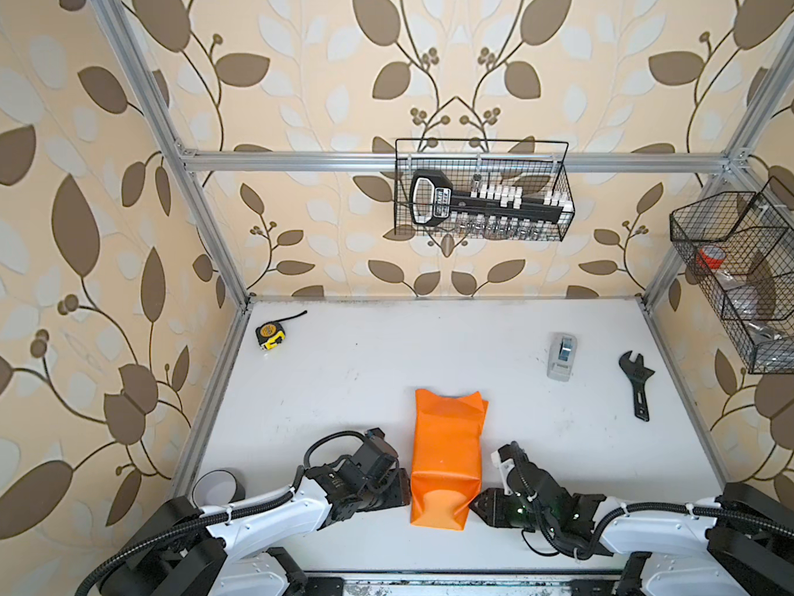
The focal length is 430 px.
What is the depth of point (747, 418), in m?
0.905
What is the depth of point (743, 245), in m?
0.867
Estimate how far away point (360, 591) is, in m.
0.769
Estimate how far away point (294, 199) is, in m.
1.019
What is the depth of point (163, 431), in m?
0.912
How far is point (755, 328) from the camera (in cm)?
74.7
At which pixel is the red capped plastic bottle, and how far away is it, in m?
(712, 256), 0.891 m
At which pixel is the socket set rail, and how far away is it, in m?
(434, 202), 0.862 m
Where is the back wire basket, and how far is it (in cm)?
(444, 189), 83.2 cm
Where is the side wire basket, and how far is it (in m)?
(766, 268), 0.813 m
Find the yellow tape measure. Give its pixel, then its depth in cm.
(269, 334), 110.2 cm
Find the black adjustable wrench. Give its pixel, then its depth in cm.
(636, 369), 105.8 cm
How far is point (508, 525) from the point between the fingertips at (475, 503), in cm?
10.3
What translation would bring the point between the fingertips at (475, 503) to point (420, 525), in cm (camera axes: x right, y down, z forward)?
-11.0, 4.0, -1.3
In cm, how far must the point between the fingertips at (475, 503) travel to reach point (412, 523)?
13.1
